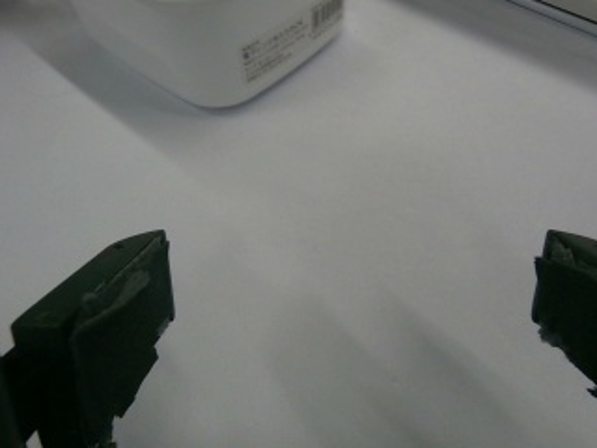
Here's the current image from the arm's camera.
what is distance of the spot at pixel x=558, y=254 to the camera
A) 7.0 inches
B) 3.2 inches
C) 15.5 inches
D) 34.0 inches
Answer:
B) 3.2 inches
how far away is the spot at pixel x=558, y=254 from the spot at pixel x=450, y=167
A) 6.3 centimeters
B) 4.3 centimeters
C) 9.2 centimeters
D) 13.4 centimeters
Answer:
C) 9.2 centimeters
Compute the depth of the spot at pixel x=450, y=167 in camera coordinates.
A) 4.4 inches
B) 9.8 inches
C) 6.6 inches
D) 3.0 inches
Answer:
C) 6.6 inches
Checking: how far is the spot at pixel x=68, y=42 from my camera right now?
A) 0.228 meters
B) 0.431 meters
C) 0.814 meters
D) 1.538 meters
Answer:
A) 0.228 meters
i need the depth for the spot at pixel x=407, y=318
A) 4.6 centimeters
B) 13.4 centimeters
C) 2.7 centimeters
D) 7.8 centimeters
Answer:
B) 13.4 centimeters
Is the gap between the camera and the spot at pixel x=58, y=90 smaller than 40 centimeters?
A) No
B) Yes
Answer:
B) Yes
